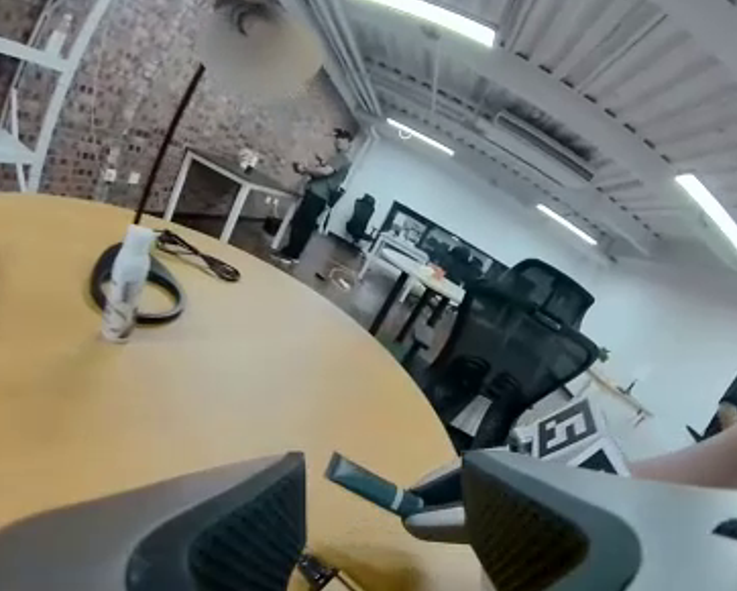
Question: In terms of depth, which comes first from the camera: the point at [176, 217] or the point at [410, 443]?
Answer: The point at [410, 443]

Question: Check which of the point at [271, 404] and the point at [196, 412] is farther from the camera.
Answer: The point at [271, 404]

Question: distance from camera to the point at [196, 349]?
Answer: 39.5 centimeters

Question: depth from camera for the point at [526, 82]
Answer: 234.1 centimeters

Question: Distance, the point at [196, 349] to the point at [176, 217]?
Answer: 308.4 centimeters

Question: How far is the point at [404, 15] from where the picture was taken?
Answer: 237.0 centimeters

